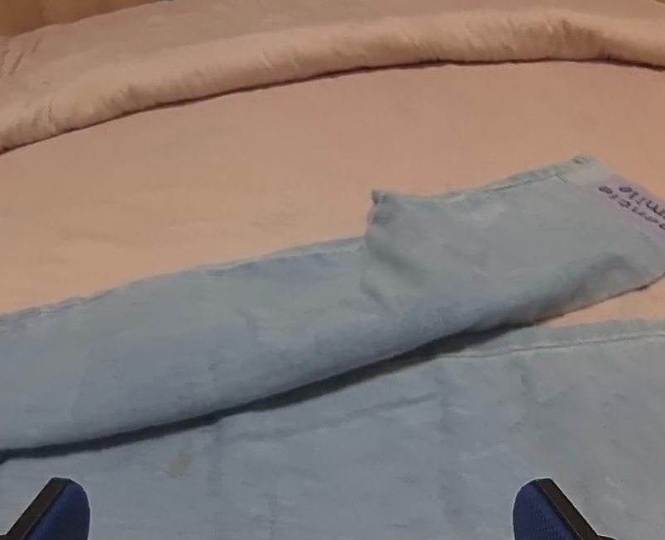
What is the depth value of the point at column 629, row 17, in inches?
24.4 in
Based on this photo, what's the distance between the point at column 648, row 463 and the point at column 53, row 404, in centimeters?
30.9 cm
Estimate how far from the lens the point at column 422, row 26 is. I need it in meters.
0.638 m
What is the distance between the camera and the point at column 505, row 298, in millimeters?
263 mm
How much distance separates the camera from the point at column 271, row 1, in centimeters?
96.6 cm
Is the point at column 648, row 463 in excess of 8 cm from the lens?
yes
